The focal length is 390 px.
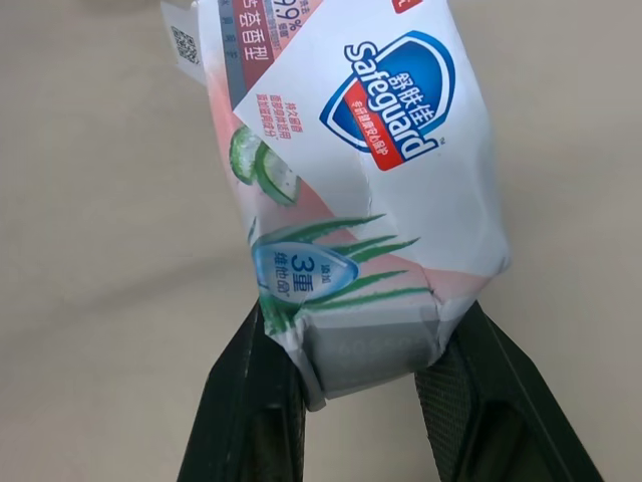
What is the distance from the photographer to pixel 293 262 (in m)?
0.065

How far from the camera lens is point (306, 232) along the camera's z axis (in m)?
0.067

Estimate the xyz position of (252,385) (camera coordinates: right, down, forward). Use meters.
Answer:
(-0.010, 0.021, 0.058)

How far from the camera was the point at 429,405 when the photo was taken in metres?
0.076

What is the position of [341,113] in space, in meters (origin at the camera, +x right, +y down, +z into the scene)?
(0.004, -0.026, 0.079)

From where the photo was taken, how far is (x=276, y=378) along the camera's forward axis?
0.059 metres

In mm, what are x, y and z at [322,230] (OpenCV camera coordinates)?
(0, -2, 68)

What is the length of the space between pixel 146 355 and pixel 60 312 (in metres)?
0.036

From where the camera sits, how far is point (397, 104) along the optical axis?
0.079 meters

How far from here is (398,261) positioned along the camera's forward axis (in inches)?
2.53

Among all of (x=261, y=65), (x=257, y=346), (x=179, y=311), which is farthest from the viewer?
(x=179, y=311)

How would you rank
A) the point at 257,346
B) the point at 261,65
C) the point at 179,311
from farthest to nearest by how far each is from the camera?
the point at 179,311 → the point at 261,65 → the point at 257,346

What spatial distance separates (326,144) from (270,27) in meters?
0.035

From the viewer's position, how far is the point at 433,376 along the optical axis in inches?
2.83

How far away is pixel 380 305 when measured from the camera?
0.061m

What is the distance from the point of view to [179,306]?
13.2 cm

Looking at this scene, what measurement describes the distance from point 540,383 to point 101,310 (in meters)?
0.132

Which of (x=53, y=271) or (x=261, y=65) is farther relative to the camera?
(x=53, y=271)

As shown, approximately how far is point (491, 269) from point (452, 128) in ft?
0.097

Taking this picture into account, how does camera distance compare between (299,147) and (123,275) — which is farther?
(123,275)

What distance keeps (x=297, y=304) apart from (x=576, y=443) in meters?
0.046

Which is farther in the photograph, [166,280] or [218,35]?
[166,280]
